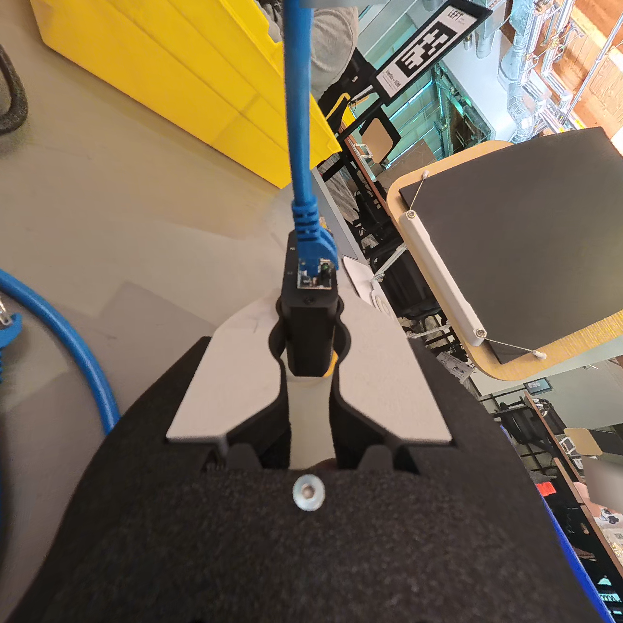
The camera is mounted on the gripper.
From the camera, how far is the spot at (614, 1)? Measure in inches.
The spot at (614, 1) is at a depth of 106.1 in.

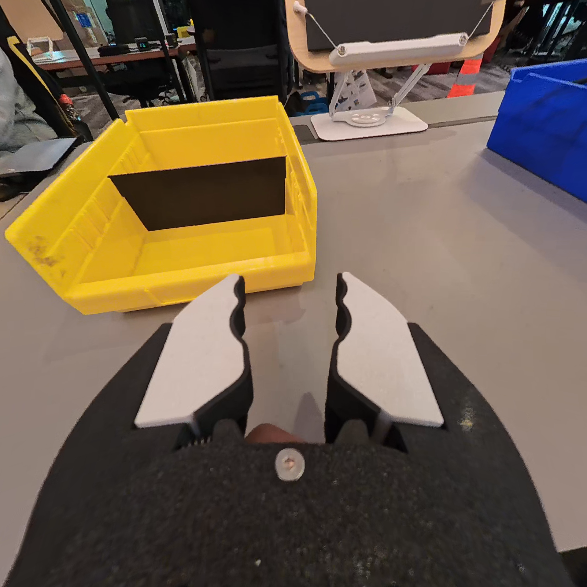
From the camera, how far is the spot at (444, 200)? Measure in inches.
The spot at (444, 200) is at a depth of 13.3 in.

